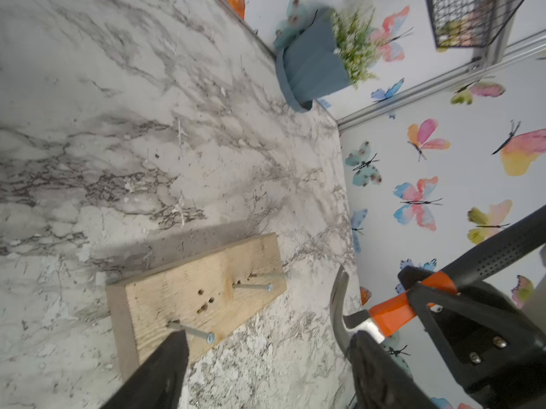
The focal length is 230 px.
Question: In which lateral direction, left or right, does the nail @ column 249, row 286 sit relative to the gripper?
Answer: left

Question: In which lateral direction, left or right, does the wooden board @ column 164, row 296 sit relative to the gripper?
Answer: left

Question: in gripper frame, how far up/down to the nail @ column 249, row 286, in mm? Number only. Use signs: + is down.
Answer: 92

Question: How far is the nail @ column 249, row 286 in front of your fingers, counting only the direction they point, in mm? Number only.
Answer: 123

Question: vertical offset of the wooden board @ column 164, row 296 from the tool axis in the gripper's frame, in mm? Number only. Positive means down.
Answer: 59

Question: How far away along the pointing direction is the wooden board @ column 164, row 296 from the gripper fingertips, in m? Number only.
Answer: 0.079

